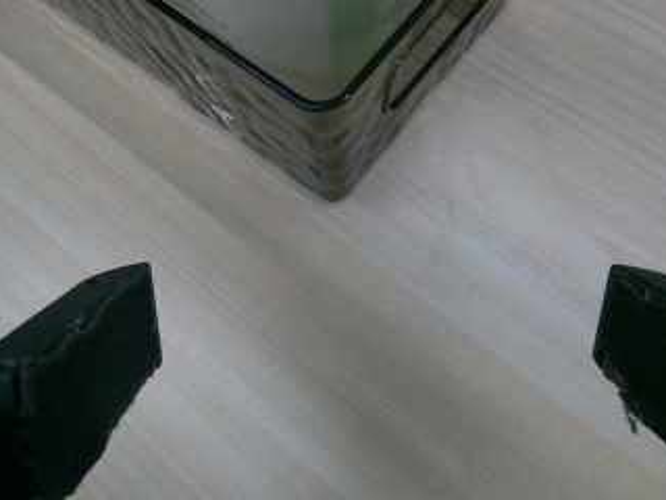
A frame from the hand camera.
range to the spot at (175, 307): 19.8 cm
true distance the spot at (173, 444) to the tray seen at (331, 157): 13.0 cm
the spot at (612, 238) distance from viewpoint: 19.7 cm
the spot at (44, 165)-the tray seen at (331, 157) closer to camera: The tray seen at (331, 157)
the spot at (508, 401) depth from viewpoint: 18.0 cm
